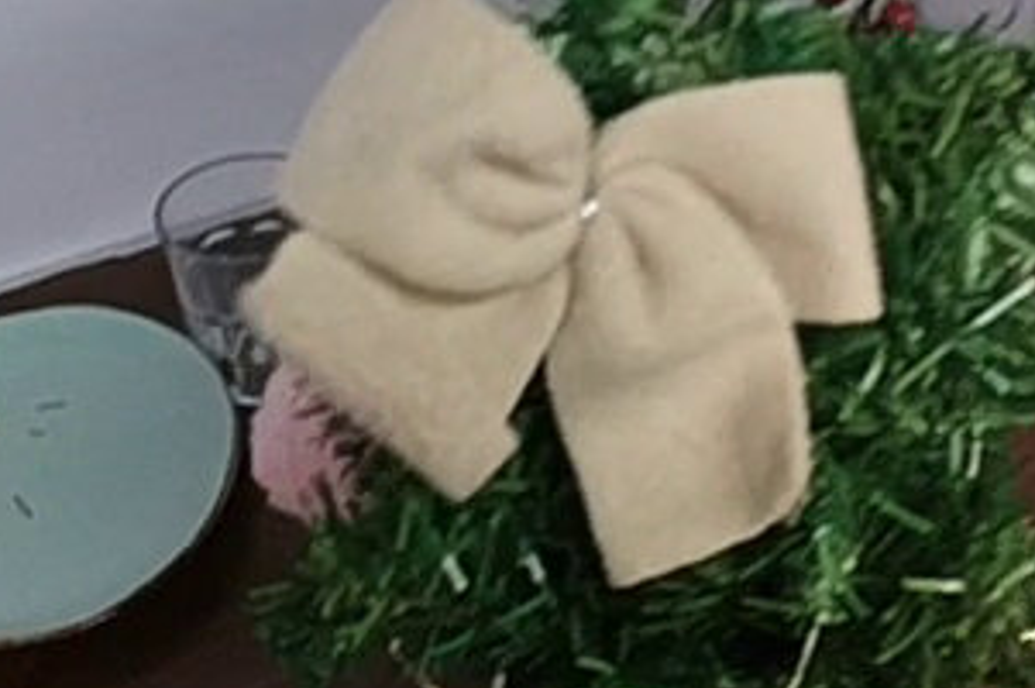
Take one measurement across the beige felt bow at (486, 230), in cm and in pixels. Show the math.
Physical span ≈ 8.7 cm
Opposite edges: (292, 150), (800, 361)
Span in pixels = sqrt((800 - 292)^2 + (361 - 150)^2) = 550 px
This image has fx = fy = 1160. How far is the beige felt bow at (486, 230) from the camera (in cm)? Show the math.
Depth = focal length * physical span / span in pixels = 1160 * 8.7 / 550 = 18.3 cm
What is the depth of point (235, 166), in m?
0.514
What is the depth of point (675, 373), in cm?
18.4
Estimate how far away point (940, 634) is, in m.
0.186
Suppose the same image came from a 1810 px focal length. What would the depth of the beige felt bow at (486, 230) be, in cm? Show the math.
Depth = focal length * physical span / span in pixels = 1810 * 8.7 / 550 = 28.6 cm
